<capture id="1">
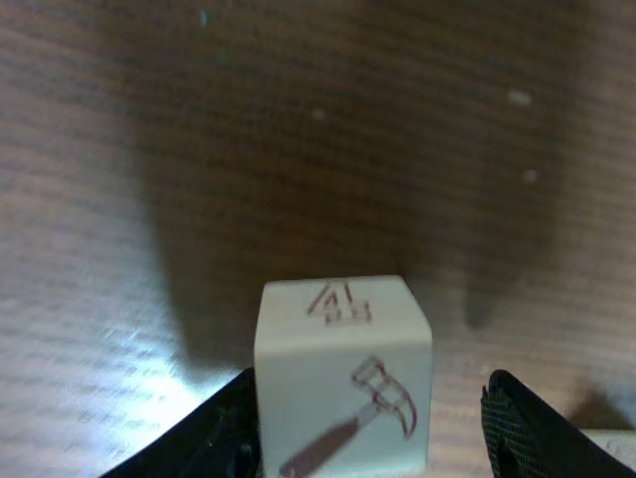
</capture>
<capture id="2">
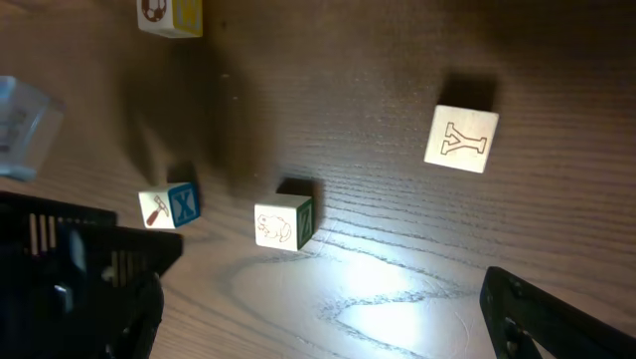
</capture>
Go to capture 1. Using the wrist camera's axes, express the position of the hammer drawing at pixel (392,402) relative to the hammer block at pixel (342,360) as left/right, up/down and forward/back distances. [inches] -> right 0.3 inches / down 0.3 inches / forward 0.1 inches
